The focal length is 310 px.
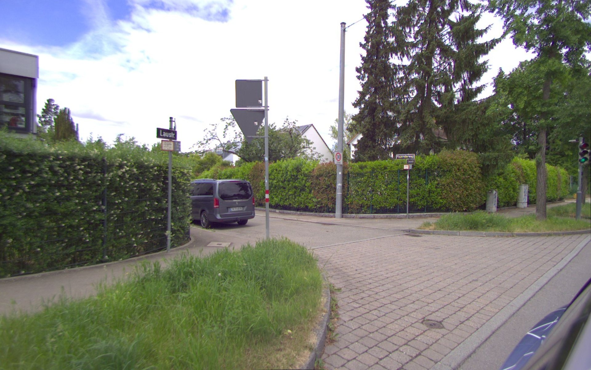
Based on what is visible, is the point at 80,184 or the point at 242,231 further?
the point at 242,231

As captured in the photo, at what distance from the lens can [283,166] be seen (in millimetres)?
18689

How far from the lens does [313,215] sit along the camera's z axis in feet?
51.9

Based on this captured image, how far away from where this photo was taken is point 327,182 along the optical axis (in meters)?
15.7

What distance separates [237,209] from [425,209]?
8903 millimetres

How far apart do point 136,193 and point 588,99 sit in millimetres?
21517

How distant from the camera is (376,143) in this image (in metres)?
16.3

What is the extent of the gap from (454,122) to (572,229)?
725cm

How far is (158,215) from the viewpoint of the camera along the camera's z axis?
20.1 ft

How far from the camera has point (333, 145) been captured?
4449 cm

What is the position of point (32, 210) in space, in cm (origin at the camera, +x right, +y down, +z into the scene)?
(-367, 40, 434)

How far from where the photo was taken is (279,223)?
1315 cm

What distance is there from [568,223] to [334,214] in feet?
28.7

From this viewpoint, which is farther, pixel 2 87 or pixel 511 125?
pixel 511 125

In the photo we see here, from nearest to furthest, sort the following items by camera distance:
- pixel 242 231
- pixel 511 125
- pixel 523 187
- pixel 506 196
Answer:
pixel 242 231
pixel 506 196
pixel 523 187
pixel 511 125

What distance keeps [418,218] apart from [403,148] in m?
5.29

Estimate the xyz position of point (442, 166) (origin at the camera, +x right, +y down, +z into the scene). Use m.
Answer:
(7.06, -0.70, 14.34)

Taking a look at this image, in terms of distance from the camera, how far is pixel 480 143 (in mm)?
16937

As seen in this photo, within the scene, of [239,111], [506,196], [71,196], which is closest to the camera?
[71,196]

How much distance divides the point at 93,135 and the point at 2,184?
1.43m

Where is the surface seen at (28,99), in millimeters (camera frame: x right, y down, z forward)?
(-11086, -3310, 12887)

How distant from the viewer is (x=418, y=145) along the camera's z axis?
626 inches

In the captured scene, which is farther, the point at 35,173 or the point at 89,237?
the point at 89,237
